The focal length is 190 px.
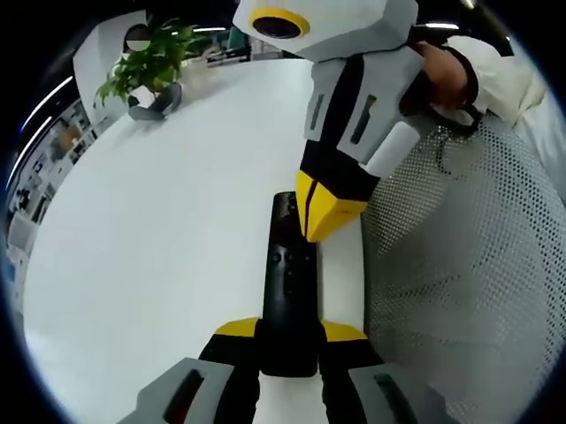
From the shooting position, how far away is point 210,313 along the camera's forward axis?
0.416ft

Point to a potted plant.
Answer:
(146, 66)

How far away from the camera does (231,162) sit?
0.737 ft

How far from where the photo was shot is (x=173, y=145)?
265mm

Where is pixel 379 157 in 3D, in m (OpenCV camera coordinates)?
(0.039, -0.030, 0.073)

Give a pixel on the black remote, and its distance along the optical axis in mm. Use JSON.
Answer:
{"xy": [289, 291], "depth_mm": 127}

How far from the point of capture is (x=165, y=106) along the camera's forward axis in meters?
0.359

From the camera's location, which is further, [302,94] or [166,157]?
[302,94]

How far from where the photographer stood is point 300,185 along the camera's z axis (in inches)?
5.14

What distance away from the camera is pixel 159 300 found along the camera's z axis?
128mm

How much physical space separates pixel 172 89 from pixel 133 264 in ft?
1.648

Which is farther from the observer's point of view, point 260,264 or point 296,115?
point 296,115

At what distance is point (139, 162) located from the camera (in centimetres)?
24.8

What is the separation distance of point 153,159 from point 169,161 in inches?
2.00

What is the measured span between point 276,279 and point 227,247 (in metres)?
0.056

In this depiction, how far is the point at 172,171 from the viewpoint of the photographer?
0.222 meters

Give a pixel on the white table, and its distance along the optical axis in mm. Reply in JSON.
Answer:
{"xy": [159, 229], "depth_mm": 169}

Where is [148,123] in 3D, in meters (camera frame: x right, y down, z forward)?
(-0.427, -0.304, 0.367)

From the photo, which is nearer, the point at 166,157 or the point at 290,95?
the point at 166,157

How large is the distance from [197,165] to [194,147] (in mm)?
57
